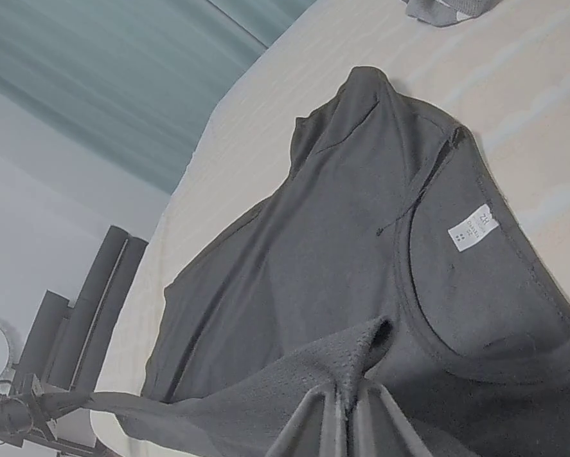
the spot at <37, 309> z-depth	2.01 meters
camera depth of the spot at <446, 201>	0.22 meters
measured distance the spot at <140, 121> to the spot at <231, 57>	0.90 meters
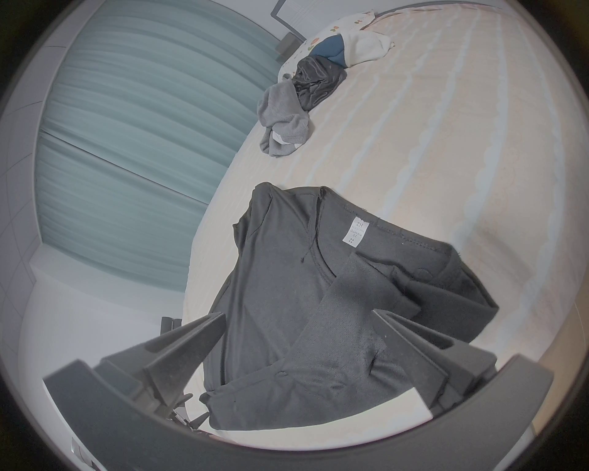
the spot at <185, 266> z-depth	1.90 meters
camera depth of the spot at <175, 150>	1.10 meters
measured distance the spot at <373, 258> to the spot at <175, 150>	1.68 meters
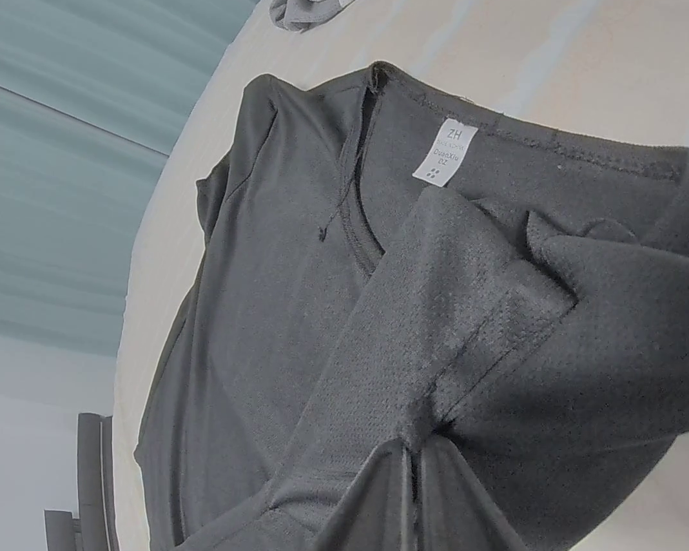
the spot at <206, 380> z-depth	0.27 meters
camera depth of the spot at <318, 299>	0.17 meters
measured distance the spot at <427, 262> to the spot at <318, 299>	0.08 meters
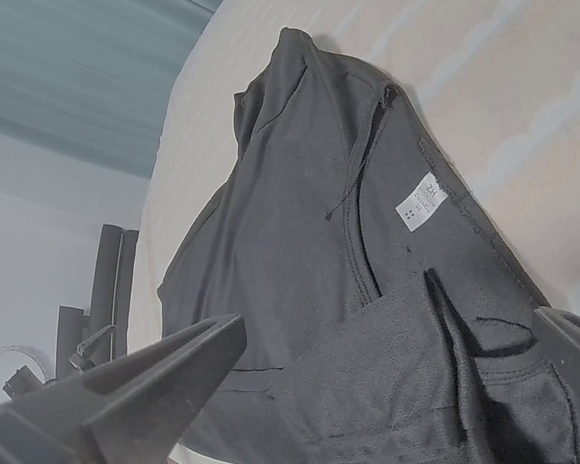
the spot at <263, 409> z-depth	0.27 meters
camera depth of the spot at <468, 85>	0.15 meters
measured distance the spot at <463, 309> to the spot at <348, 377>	0.08 meters
